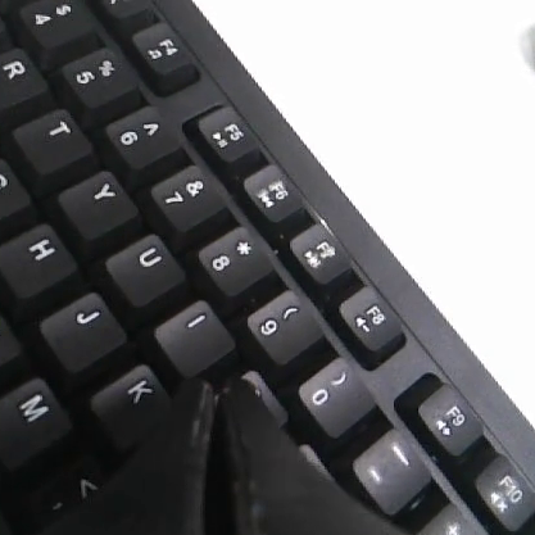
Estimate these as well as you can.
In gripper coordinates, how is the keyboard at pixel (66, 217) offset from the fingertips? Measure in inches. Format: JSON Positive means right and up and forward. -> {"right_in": -1.3, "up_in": 1.5, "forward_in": 1.5}
